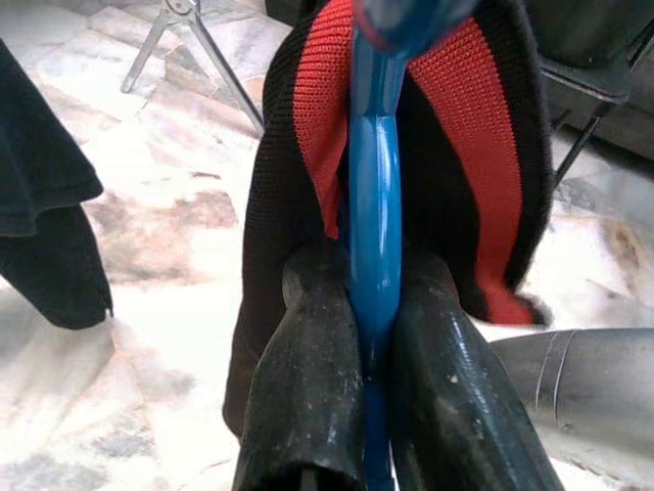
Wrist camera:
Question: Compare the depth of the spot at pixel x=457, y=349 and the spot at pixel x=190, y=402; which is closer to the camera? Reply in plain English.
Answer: It's the spot at pixel x=457, y=349.

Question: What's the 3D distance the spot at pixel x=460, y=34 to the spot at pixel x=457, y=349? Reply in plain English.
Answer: Straight line: 2.2 in.

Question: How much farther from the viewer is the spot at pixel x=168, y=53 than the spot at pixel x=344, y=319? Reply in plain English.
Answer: I'd say 47.0 in.

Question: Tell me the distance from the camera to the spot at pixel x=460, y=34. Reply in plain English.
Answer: About 2.9 in.

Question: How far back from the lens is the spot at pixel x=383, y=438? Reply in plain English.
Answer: The depth is 2.8 in.

